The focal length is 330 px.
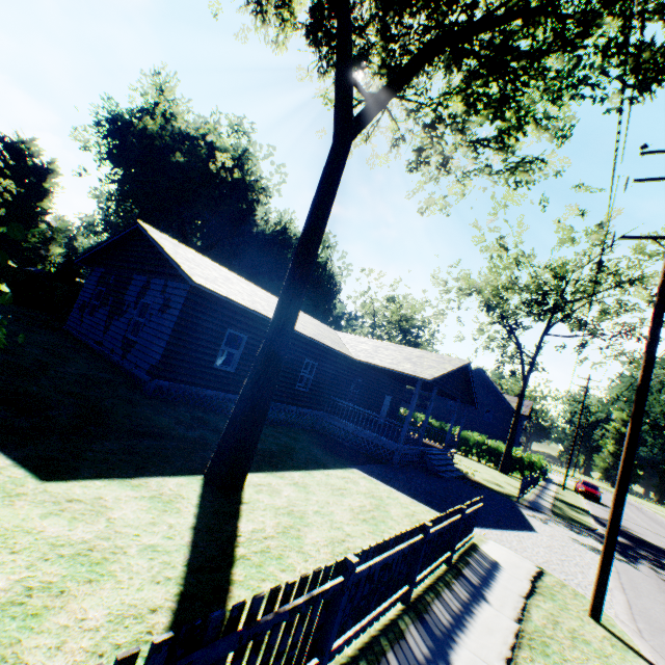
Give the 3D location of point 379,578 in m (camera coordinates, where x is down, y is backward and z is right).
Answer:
(3.25, -4.40, 0.63)

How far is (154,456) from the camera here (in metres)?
7.70

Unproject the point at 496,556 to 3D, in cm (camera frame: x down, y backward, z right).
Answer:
(578, -859, 423)

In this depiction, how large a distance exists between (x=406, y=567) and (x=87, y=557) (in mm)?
4418

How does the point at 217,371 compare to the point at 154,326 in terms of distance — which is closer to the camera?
the point at 154,326

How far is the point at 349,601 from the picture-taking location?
3.80 meters

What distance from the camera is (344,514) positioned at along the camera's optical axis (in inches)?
320

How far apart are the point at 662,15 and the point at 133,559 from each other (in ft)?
48.1

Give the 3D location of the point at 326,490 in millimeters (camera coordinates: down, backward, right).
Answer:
(4486, -9414, -162)

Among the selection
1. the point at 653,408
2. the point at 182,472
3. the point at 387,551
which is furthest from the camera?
the point at 653,408

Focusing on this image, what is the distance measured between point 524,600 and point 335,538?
4007 mm

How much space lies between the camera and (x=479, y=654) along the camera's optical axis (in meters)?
4.64

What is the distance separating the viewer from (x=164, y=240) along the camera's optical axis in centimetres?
1396

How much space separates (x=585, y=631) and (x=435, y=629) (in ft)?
12.5

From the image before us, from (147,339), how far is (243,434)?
22.9ft

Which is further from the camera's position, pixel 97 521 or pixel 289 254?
pixel 289 254

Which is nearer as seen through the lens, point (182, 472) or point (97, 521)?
point (97, 521)

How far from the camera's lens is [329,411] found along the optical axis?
1952 centimetres

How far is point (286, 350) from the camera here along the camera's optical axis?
7.94 metres

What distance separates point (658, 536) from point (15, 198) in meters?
89.9

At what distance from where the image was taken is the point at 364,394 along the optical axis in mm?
22234

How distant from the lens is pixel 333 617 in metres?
3.44

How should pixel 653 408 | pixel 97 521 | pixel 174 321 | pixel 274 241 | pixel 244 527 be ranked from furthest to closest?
pixel 653 408 → pixel 274 241 → pixel 174 321 → pixel 244 527 → pixel 97 521
